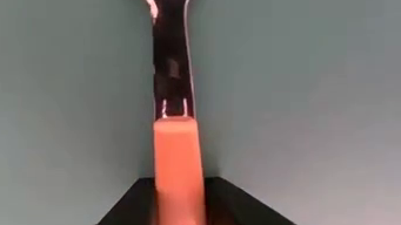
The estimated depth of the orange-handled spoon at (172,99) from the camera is 9.4 cm.
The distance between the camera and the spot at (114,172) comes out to 10.2 cm.
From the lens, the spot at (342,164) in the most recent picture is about 10.9 cm away.
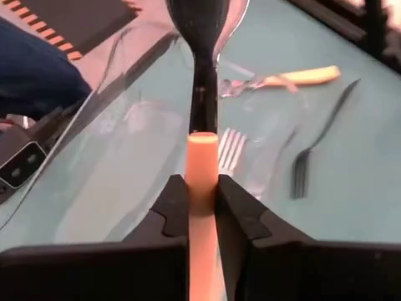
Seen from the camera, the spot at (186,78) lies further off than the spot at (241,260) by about 27.7 cm.
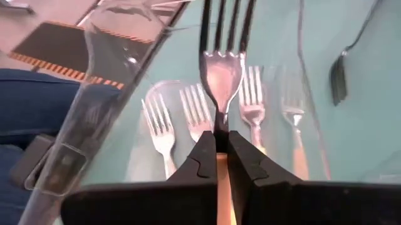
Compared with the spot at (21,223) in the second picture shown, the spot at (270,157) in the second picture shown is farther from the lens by 9.0 cm.
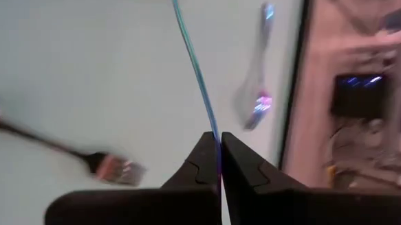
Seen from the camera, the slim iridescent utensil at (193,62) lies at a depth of 27.6 cm.
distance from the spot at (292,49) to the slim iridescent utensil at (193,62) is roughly 23.5 cm
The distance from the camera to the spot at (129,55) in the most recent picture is 23.1 cm.
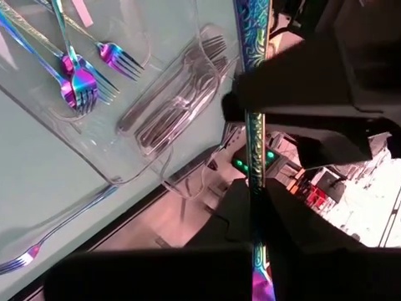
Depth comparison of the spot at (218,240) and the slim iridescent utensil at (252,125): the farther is the slim iridescent utensil at (252,125).
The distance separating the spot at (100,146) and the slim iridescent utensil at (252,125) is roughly 33.6 cm.
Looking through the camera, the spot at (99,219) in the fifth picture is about 49.2 cm away.
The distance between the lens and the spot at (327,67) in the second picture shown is 40.8 cm.
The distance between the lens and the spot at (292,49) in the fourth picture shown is 41.8 cm.
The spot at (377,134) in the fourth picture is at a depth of 272.6 cm.
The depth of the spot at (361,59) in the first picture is 9.4 cm.
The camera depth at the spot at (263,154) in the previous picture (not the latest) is 39.5 cm.
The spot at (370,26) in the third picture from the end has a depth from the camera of 24.7 cm.
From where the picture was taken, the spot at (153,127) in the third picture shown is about 23.3 cm away.
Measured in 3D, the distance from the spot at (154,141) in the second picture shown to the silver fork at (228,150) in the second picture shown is 8.7 cm.
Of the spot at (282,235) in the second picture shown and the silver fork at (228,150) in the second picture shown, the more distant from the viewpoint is the silver fork at (228,150) in the second picture shown.
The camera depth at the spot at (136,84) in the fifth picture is 37.5 cm.
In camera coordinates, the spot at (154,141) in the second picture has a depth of 30.6 cm.
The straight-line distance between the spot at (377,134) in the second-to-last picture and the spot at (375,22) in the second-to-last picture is 154.6 cm.
